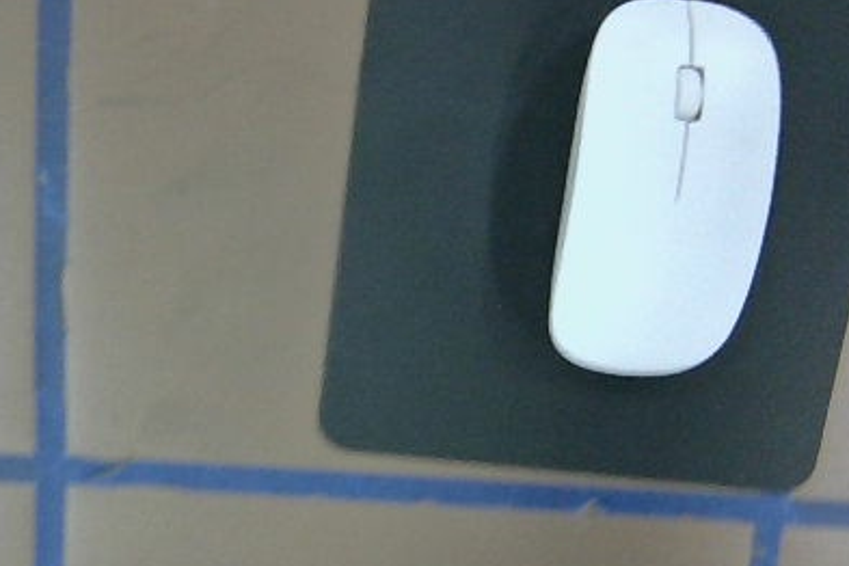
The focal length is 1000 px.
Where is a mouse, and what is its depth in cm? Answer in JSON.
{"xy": [677, 119], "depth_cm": 28.6}
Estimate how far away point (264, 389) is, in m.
0.320
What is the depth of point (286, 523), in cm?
32.9
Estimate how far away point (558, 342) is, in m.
0.305
